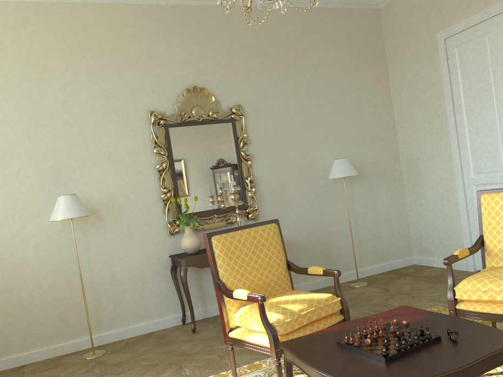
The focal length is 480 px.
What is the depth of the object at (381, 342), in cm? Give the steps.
Edges: (337, 344), (440, 336)
Real span ~ 51.4 cm
Span in pixels = sqrt((440 - 337)**2 + (344 - 336)**2) = 103 px
Distance = focal length * real span / span in pixels = 480 * 51.4 / 103 = 239.5 cm
